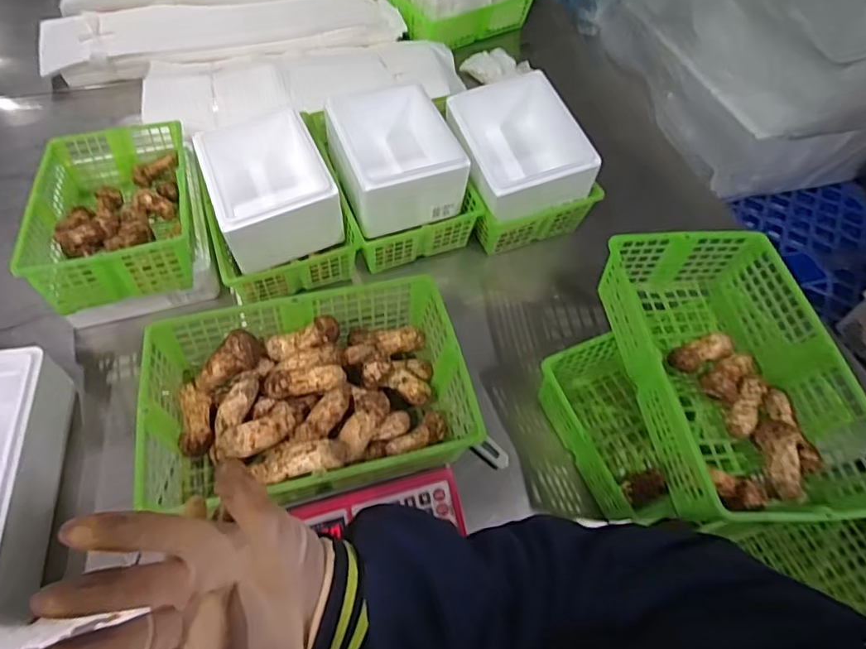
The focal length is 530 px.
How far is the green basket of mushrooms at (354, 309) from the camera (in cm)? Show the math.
Endpoints: (135, 431), (469, 373)
Actual span ≈ 39.5 cm
Span in the image = √((469 − 135)² + (431 − 373)²) = 339 px
Depth = focal length × actual span / span in the image = 530 × 39.5 / 339 = 61.8 cm
